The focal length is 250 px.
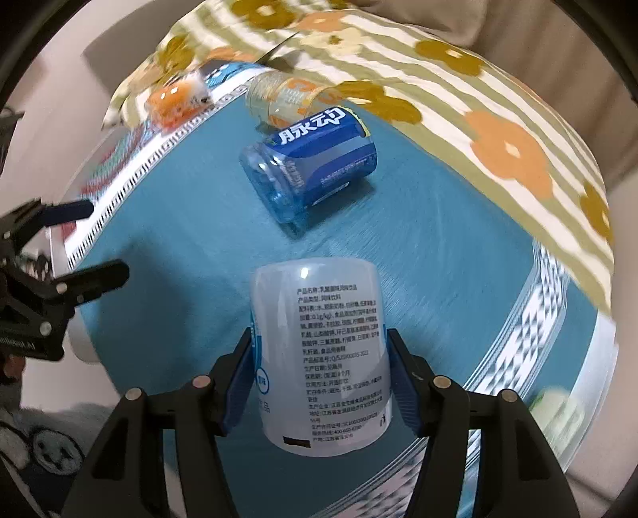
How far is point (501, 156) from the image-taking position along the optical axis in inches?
16.16

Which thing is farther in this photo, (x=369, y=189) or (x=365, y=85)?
(x=365, y=85)

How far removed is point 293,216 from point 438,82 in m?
0.681

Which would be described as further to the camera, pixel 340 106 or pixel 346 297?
pixel 340 106

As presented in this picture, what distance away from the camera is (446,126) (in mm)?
441

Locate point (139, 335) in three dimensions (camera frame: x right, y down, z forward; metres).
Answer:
(-0.171, 0.061, 0.180)

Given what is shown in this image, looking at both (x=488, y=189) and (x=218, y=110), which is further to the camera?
(x=488, y=189)

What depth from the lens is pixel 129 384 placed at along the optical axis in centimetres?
16.8

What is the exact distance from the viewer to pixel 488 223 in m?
0.186

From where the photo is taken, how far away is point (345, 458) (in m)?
0.148

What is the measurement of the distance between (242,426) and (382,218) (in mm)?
203

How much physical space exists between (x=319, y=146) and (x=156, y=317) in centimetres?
19.6

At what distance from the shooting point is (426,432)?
0.197 feet

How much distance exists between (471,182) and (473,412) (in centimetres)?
48.0

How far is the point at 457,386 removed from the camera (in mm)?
68

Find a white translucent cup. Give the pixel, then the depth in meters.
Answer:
[321,355], 0.080 meters

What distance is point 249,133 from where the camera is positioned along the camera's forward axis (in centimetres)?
22.8

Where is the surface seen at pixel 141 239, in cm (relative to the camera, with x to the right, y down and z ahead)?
(-18.8, -3.4, 20.6)
